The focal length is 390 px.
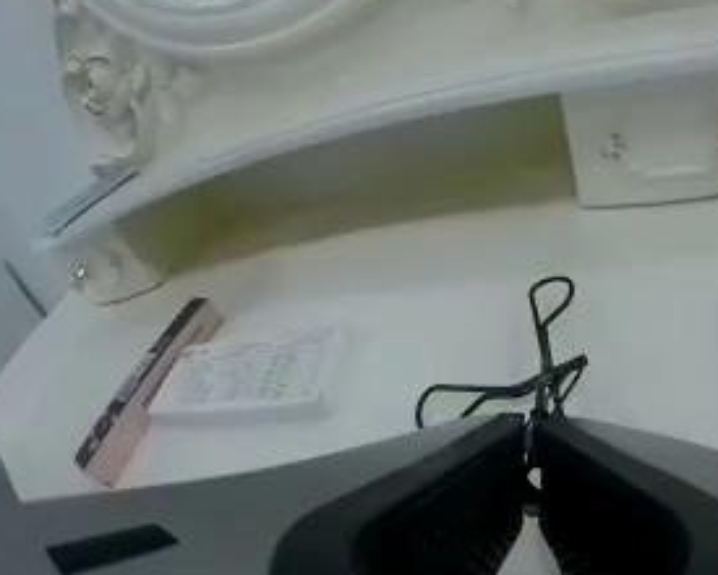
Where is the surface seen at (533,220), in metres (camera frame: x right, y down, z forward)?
(0.100, -0.038, 0.216)

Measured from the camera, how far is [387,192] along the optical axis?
0.340 meters

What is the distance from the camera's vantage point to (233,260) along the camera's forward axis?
37.6 centimetres

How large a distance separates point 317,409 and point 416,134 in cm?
22.7

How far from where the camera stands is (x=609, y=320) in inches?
5.50

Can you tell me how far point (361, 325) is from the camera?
22.1 cm

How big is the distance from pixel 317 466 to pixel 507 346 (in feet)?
0.335

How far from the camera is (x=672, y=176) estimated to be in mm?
153

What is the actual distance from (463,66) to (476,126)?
7.4cm

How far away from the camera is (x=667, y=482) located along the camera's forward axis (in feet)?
0.181

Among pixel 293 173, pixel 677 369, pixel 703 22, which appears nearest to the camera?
pixel 677 369

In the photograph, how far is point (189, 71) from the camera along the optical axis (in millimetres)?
369

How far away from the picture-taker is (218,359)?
0.241 meters

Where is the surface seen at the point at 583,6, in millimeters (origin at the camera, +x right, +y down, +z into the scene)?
(138, -197, 200)

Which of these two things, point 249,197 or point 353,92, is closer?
point 353,92

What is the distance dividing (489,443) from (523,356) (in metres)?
0.074

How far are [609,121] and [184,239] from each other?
1.338 ft

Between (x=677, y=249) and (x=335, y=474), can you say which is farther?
(x=677, y=249)

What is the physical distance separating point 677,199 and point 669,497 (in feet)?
0.592

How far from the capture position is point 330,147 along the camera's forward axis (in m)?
0.353

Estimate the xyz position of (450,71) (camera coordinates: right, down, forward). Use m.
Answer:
(0.047, -0.130, 0.217)

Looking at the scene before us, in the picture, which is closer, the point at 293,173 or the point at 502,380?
the point at 502,380

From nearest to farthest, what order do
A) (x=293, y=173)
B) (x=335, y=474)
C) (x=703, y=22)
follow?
(x=335, y=474)
(x=703, y=22)
(x=293, y=173)
